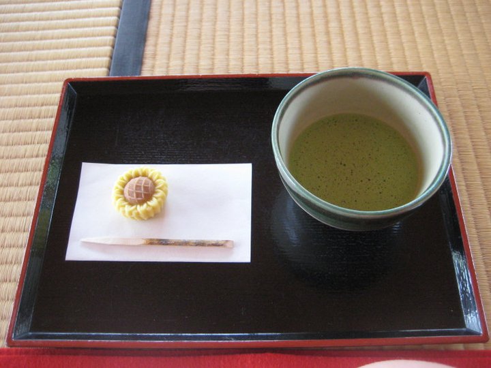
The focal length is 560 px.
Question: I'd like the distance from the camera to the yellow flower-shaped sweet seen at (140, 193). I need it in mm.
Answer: about 429 mm

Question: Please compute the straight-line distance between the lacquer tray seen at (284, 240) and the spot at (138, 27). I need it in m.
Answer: about 0.270 m

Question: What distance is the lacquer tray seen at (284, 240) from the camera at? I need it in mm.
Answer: about 430 mm

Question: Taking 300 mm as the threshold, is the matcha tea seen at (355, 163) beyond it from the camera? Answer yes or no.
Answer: yes

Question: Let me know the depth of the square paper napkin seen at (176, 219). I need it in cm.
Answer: about 44.0 cm

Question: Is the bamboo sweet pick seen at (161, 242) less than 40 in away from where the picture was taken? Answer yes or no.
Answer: yes

